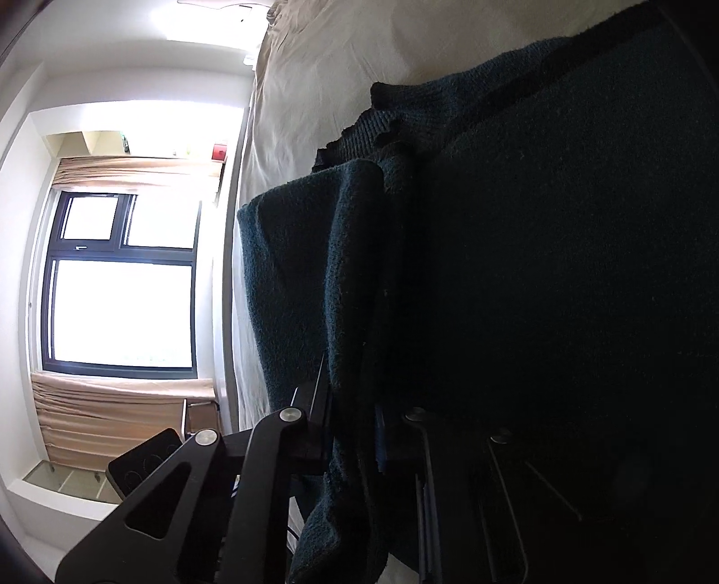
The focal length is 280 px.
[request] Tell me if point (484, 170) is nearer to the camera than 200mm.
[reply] yes
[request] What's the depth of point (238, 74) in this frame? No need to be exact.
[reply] about 1504mm
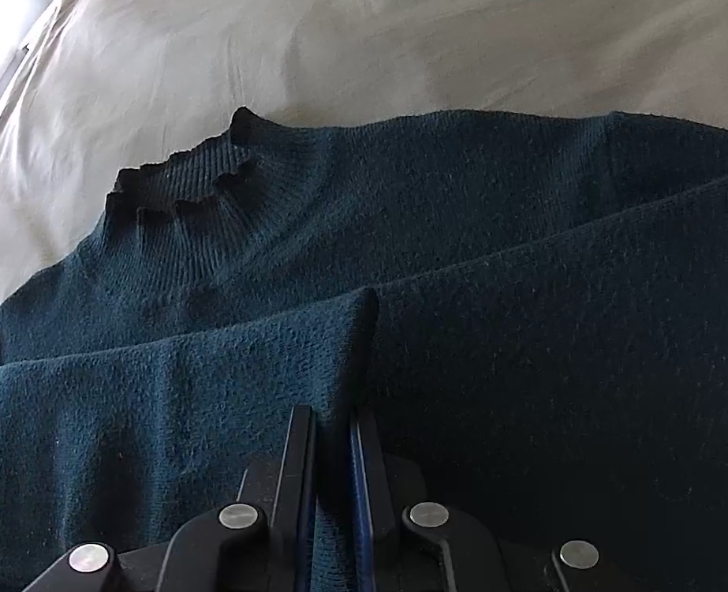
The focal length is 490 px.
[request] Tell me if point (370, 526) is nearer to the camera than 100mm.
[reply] yes
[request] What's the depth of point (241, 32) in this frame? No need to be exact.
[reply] about 286mm
